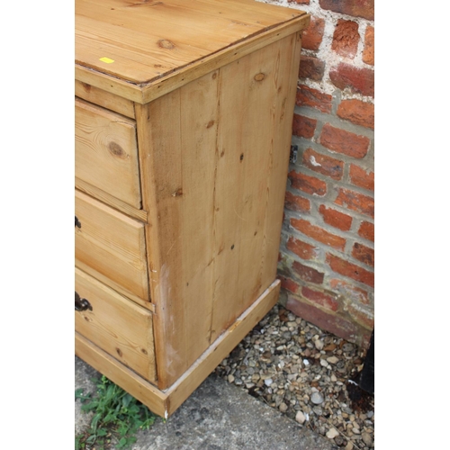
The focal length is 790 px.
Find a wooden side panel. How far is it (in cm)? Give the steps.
Position in the image: (214, 198)
Endpoints: (166, 387), (244, 58)
Span in pixels = sqrt((244 - 166)^2 + (387 - 58)^2) = 338 px
Real span ≈ 69.2 cm
Depth = focal length * real span / span in pixels = 790 * 69.2 / 338 = 161.7 cm
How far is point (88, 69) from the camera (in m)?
1.36
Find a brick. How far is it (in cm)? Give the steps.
Position in the image: (323, 319)
Endpoints: (287, 301), (358, 336)
Span in pixels = sqrt((358 - 287)^2 + (336 - 301)^2) = 79 px
Real span ≈ 20.8 cm
Depth = focal length * real span / span in pixels = 790 * 20.8 / 79 = 208.0 cm
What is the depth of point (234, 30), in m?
1.51
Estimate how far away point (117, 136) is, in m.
1.41
